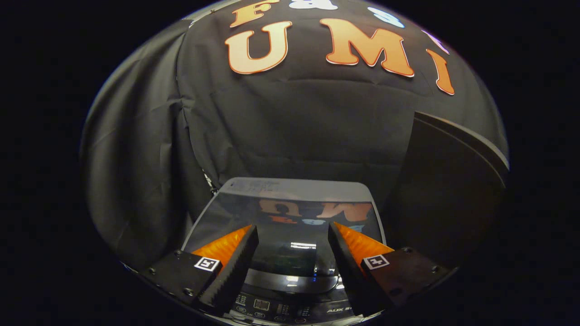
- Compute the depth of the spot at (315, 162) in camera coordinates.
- I'd say 0.672m.
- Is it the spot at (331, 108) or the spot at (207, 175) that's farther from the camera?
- The farther one is the spot at (207, 175).
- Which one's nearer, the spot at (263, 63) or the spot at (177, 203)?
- Closer: the spot at (263, 63)
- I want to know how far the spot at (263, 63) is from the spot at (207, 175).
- I'd say 0.742m.
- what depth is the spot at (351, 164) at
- Depth: 0.634m.
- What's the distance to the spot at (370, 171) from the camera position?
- Its depth is about 0.633m.
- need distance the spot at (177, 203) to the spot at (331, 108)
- Looks like 0.886m.
